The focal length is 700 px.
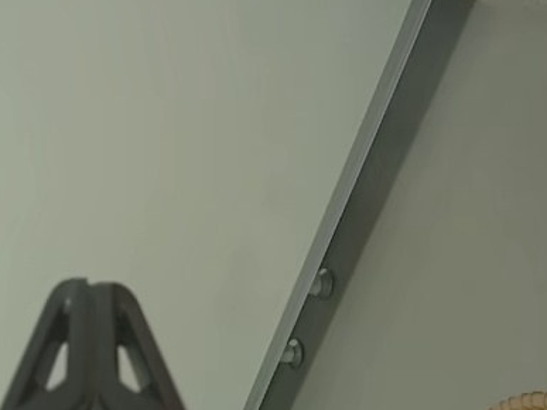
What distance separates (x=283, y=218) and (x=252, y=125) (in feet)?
0.379

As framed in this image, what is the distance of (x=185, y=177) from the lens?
2.278ft

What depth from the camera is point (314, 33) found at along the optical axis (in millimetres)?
679

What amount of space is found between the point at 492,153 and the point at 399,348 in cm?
21.5

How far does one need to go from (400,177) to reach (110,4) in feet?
1.212

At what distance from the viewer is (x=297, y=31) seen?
2.200ft

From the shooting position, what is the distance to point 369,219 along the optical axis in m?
0.842

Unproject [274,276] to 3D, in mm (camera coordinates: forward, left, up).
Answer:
(792, -1, -79)

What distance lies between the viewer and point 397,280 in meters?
0.784

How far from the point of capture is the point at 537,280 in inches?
25.07

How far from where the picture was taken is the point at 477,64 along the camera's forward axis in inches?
28.94

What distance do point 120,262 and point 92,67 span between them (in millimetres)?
210

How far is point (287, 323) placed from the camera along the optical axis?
83.0 cm

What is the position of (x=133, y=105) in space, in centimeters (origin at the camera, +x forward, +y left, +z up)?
(64.0, 12.7, 9.3)

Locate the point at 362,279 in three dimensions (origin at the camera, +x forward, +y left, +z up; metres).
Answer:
(0.840, -0.096, -0.085)

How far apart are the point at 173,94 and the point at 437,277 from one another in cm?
31.2

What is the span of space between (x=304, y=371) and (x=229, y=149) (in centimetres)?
34.7

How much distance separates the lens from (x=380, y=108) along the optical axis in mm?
740
